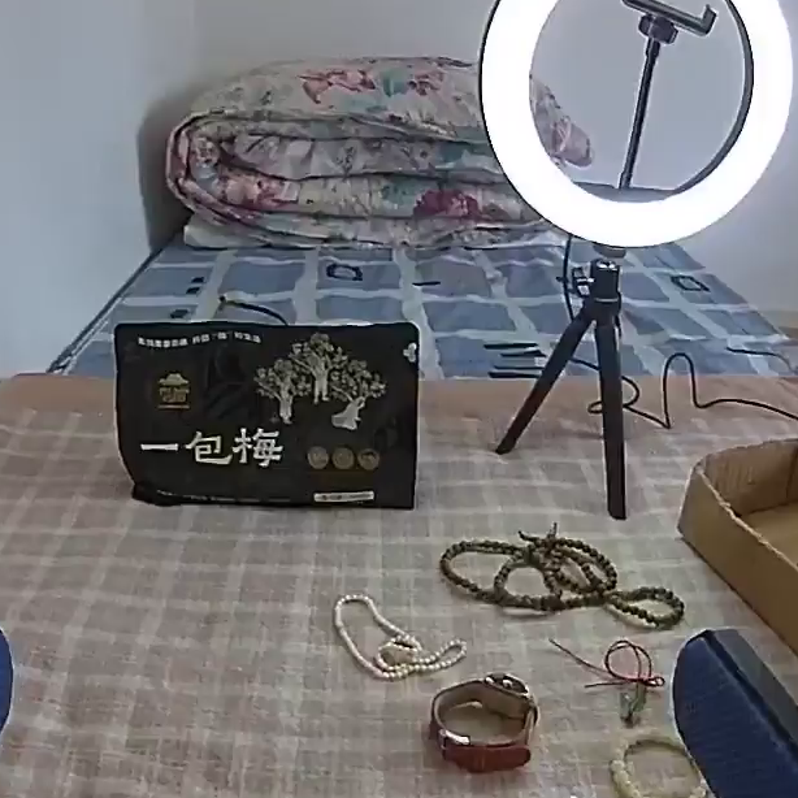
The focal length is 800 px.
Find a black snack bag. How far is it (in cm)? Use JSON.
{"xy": [269, 416], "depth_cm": 61.6}
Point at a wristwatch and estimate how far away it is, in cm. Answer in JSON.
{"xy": [494, 715], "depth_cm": 43.0}
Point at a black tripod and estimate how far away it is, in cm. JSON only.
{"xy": [659, 22], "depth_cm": 48.6}
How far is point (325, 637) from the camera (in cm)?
49.7
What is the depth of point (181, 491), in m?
0.633
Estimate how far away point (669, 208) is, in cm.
56.5
